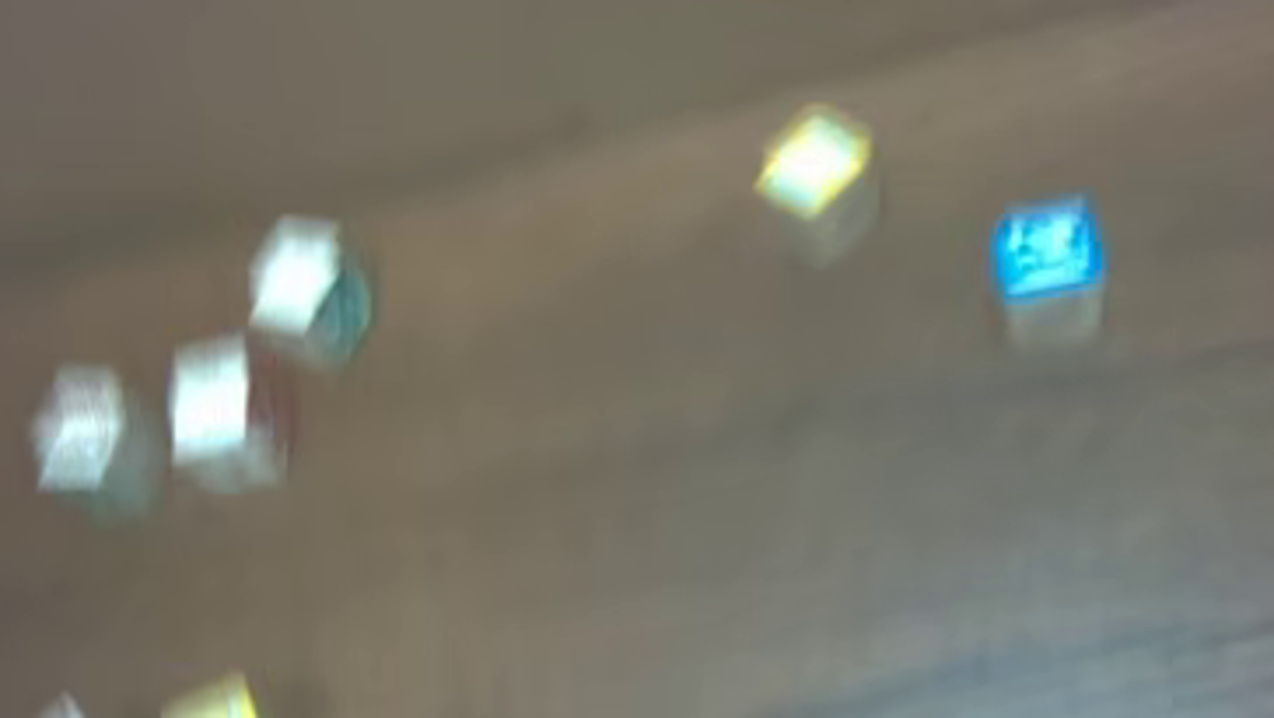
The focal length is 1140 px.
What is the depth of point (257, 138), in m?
0.478
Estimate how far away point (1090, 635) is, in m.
0.324
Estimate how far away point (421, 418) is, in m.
0.424
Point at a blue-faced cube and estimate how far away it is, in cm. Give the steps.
Location: (1048, 246)
Opposite edges: (1050, 204), (1050, 344)
Span in pixels = 344 - 204 = 140 px
Real span: about 4.5 cm
Distance from the camera = focal length * real span / span in pixels = 1140 * 4.5 / 140 = 36.6 cm
